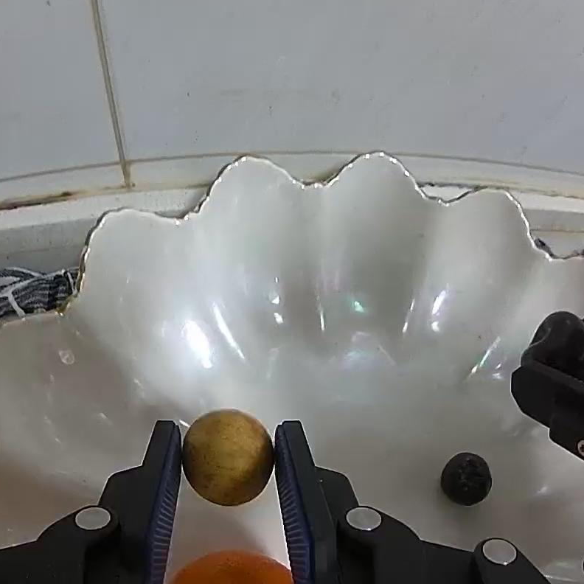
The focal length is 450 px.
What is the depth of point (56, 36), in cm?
14.5
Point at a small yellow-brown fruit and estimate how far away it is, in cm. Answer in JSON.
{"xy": [229, 457], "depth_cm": 11.0}
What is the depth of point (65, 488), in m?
0.136
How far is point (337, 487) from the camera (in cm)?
9.0
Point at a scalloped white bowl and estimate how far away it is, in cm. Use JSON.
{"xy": [277, 290], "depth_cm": 19.3}
